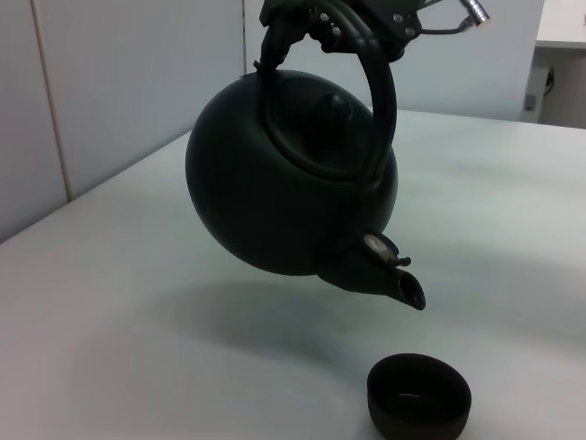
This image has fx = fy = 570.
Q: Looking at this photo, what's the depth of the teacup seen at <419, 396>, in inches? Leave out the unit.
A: 12.1
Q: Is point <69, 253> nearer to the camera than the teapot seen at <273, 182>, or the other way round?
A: teapot seen at <273, 182>
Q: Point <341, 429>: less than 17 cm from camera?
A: No
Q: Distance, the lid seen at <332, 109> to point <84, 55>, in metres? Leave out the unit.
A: 0.330
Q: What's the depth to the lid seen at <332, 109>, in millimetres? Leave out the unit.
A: 299
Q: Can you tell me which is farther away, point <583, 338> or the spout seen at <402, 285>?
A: point <583, 338>
